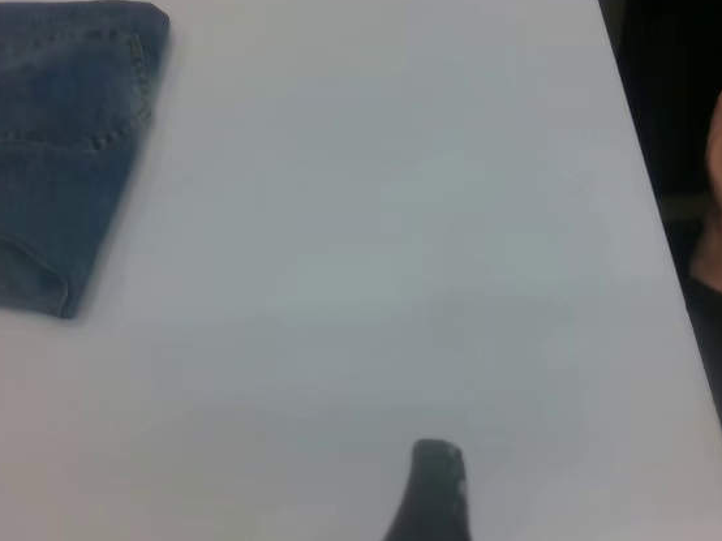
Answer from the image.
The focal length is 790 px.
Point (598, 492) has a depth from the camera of 0.393m.
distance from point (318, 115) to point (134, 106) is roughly 0.124m
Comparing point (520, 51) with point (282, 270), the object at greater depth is point (520, 51).
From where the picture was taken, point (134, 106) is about 0.543m away.
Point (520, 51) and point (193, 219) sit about 0.259m from each other.
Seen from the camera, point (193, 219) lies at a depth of 0.499m.
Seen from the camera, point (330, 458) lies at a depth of 0.410m.
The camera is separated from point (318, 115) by 0.542m.
